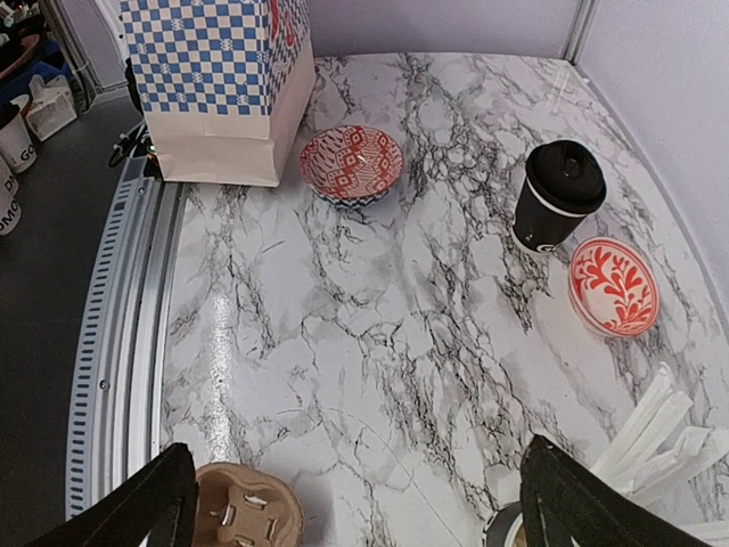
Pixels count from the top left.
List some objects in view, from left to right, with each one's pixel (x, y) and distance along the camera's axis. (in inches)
- white plastic container: [52, 108]; 22.1 in
- red patterned bowl: [352, 166]; 19.0 in
- black paper cup: [564, 184]; 12.8 in
- red patterned bowl: [613, 290]; 15.1 in
- white tissue: [662, 407]; 6.0 in

